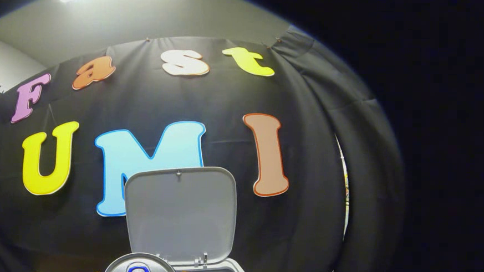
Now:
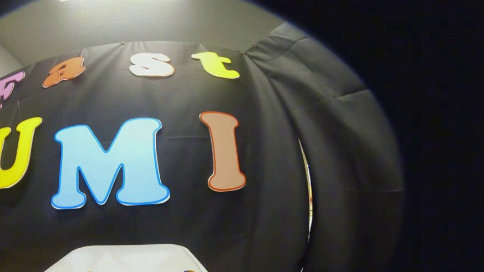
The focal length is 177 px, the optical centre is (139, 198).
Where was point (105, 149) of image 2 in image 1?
[149, 155]
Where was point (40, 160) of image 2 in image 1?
[81, 166]
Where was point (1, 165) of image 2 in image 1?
[40, 171]
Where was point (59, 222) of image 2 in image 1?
[105, 228]
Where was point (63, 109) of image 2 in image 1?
[100, 113]
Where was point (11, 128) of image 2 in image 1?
[47, 133]
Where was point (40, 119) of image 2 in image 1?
[76, 124]
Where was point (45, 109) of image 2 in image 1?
[80, 113]
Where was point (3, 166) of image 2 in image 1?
[43, 172]
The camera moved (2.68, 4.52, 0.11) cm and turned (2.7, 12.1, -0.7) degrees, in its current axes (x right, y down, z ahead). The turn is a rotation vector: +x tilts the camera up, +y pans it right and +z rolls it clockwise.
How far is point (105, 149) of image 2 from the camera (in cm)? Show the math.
Same point in image 1: (149, 155)
Lens distortion: too large to triangulate
Depth ≈ 48.5 cm
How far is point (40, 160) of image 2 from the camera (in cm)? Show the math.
Same point in image 1: (81, 166)
Lens distortion: too large to triangulate
Depth ≈ 50.4 cm
